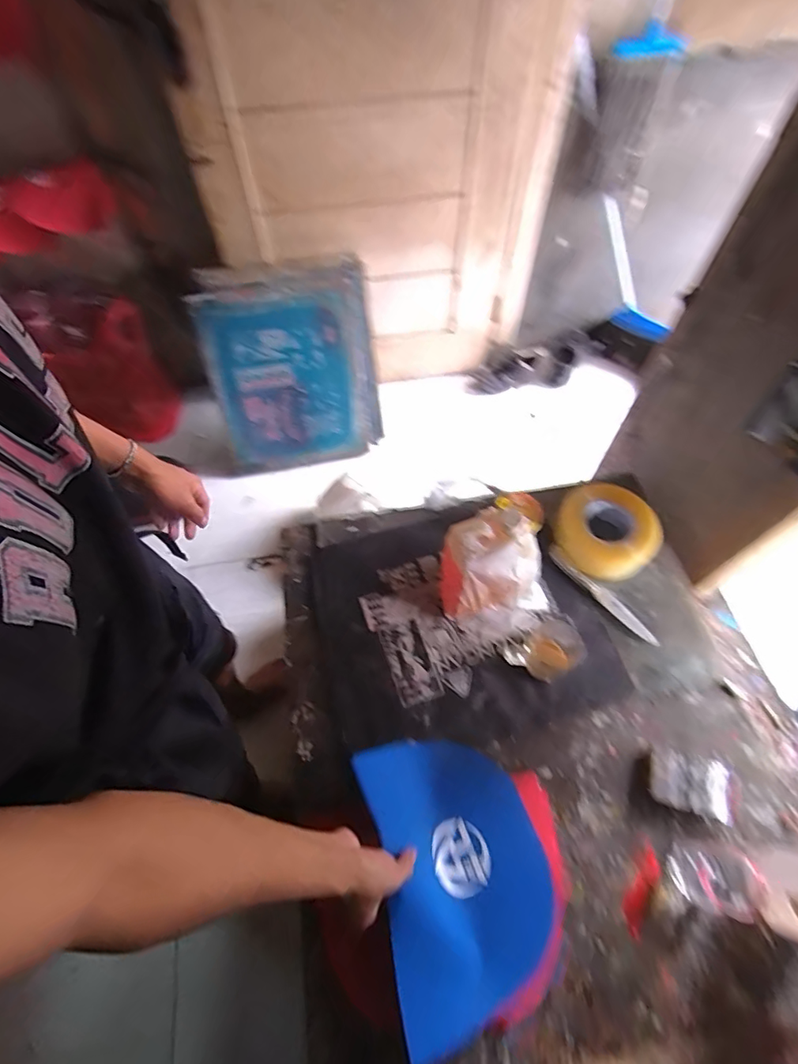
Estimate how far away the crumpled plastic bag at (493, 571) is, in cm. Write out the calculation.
Endpoints: (494, 505), (494, 637)
Actual span: about 18.3 cm
Apparent span = 637 - 505 = 132 px
Focal length: about 490 px
Depth = focal length * actual span / apparent span = 490 * 18.3 / 132 = 67.9 cm
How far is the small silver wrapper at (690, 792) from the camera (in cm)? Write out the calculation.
Endpoints: (647, 775), (732, 795)
Actual span: about 11.5 cm
Apparent span = sqrt((732 - 647)^2 + (795 - 775)^2) = 87 px
Depth = focal length * actual span / apparent span = 490 * 11.5 / 87 = 64.8 cm
